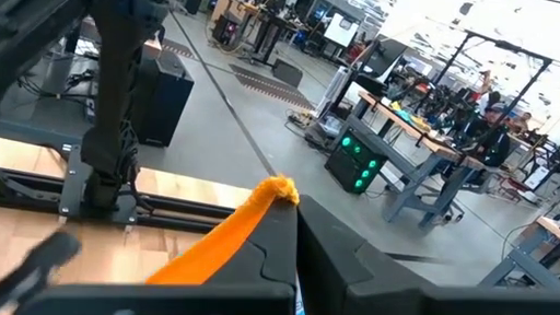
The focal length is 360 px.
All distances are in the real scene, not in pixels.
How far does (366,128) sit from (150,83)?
2.390 meters

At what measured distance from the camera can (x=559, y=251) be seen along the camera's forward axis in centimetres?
294.9

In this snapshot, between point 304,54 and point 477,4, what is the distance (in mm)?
2557

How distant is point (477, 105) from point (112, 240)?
152.94 inches

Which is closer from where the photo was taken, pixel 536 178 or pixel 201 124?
pixel 201 124

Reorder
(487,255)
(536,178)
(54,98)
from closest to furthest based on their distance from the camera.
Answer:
(54,98), (487,255), (536,178)

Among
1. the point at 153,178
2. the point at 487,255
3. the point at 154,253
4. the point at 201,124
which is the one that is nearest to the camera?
the point at 154,253

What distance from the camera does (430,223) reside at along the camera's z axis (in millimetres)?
3969

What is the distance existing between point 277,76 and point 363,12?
5.422ft

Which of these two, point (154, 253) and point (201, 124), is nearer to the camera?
point (154, 253)

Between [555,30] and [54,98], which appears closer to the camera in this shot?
[54,98]

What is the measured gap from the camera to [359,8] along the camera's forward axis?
556.3cm

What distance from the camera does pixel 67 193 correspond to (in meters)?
0.552

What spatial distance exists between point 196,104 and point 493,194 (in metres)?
4.577

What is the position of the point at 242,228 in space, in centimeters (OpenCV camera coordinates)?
(-0.9, 1.6, 7.9)

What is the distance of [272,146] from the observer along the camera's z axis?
144.79 inches

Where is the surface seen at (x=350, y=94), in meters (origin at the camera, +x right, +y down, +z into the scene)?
(0.919, -0.830, 4.716)

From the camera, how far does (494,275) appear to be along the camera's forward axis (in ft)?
9.660

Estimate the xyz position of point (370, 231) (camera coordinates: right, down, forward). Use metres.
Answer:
(0.784, 0.648, 3.146)

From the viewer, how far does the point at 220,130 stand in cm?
334.7

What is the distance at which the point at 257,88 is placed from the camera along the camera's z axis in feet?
16.797

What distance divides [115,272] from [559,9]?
5.688 metres

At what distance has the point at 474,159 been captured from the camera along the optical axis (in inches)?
140.28
